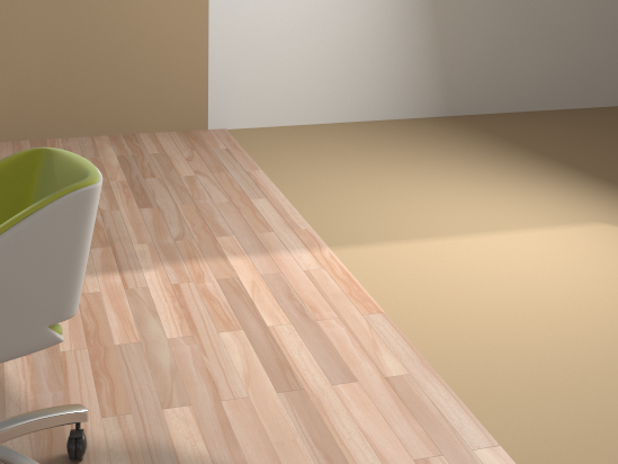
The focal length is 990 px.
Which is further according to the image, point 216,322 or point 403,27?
point 403,27

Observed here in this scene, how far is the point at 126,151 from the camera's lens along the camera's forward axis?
532 cm

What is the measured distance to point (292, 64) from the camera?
5.77 m

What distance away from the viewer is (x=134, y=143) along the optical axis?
17.9 feet

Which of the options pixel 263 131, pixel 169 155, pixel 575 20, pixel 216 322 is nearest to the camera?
pixel 216 322

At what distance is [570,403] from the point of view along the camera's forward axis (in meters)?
3.08

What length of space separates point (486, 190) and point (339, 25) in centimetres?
152

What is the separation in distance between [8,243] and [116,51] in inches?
133

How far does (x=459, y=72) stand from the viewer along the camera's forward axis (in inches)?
241

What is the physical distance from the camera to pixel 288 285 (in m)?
3.79

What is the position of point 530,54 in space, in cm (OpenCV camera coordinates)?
(142, -111, 624)

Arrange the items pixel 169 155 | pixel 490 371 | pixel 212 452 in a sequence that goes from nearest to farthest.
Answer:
1. pixel 212 452
2. pixel 490 371
3. pixel 169 155

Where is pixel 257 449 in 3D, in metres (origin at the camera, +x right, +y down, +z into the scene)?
(-0.14, 0.57, 2.81)

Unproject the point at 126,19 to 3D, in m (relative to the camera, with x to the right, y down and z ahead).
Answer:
(-1.01, -1.16, 5.39)

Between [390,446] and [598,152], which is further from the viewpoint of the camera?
[598,152]

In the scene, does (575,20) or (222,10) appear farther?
(575,20)

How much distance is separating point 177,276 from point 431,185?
1603mm

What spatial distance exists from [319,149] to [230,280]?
1802 mm

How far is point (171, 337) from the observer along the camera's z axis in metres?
3.39

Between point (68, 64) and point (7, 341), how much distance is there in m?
3.33

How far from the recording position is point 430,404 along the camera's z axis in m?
3.05

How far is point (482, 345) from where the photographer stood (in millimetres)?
3401

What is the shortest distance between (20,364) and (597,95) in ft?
14.8
